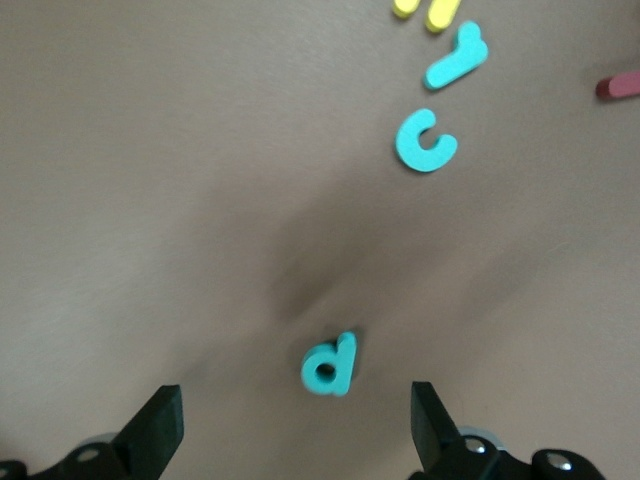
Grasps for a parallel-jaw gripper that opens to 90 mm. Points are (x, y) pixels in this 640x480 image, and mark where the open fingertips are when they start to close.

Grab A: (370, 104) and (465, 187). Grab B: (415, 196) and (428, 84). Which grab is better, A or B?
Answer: A

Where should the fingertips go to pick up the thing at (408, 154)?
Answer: [[383, 112], [458, 174]]

